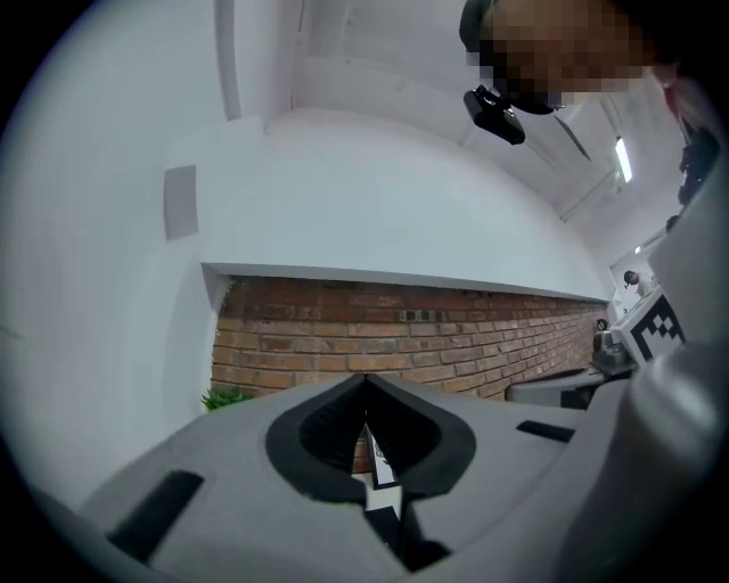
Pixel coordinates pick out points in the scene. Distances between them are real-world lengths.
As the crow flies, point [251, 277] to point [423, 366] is 74 cm.
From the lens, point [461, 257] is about 66 cm away.
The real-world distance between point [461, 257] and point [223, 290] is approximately 96 cm.
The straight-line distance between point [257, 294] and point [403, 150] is 124 cm.
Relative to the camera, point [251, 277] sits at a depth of 59 cm.
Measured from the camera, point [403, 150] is 98 cm away.
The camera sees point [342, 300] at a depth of 64 cm.
